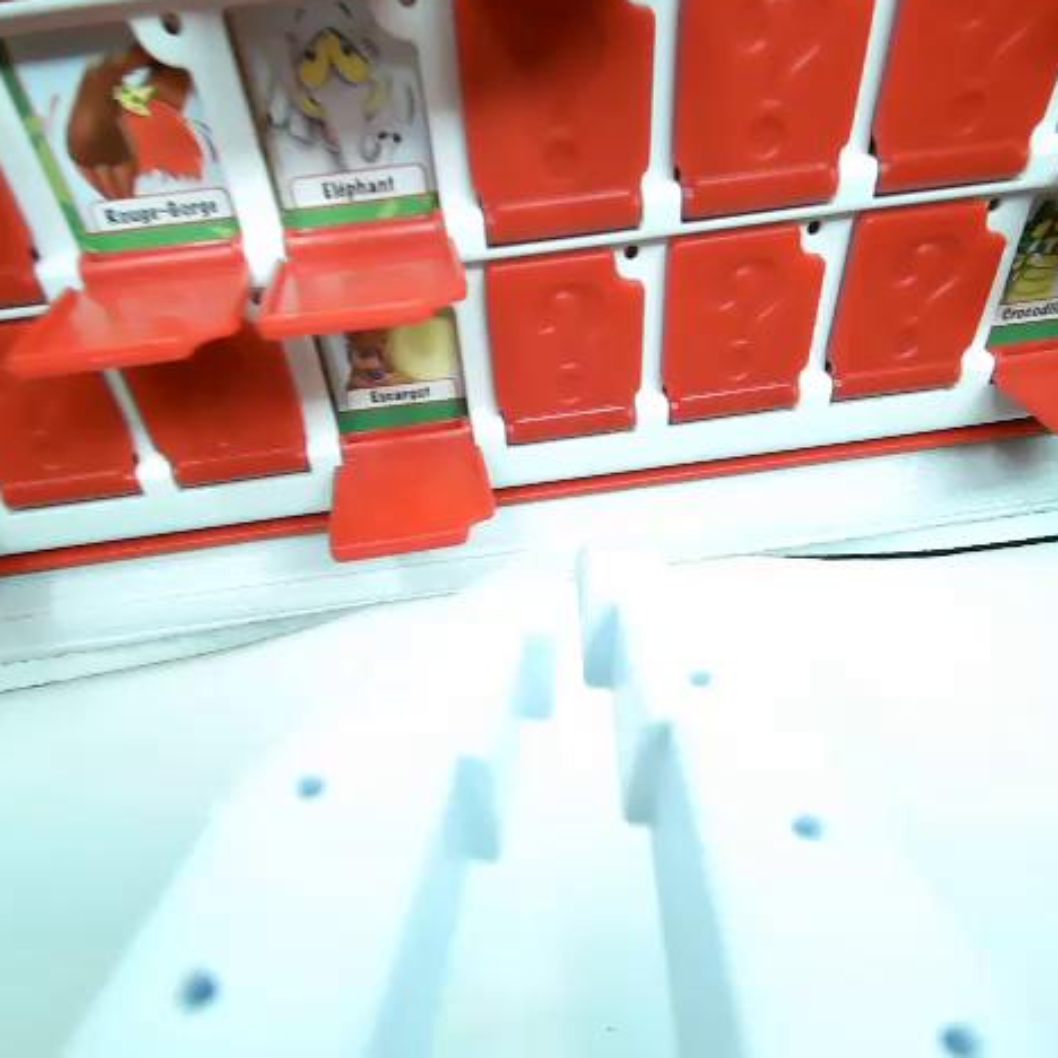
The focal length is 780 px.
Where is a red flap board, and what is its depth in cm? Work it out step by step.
Position in the image: (507, 290)
Edges: (491, 352), (641, 338)
Apparent size = √((641 - 491)² + (352 - 338)²) = 151 px
Real size ≈ 2.8 cm
Depth = focal length × real size / apparent size = 780 × 2.8 / 151 = 14.5 cm
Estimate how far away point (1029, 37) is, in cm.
11.6
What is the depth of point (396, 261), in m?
0.117
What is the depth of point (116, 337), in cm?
10.4
